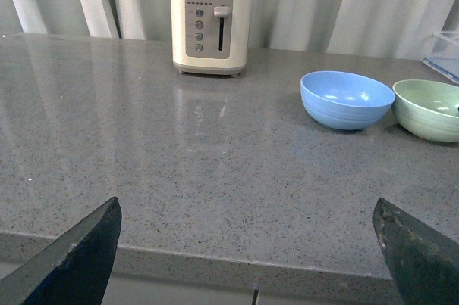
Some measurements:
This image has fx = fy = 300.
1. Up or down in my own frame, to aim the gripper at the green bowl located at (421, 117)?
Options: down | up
down
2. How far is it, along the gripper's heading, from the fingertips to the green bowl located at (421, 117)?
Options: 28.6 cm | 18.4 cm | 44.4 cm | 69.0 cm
28.6 cm
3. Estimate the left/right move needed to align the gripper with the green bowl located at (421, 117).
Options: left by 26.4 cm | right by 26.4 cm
right by 26.4 cm
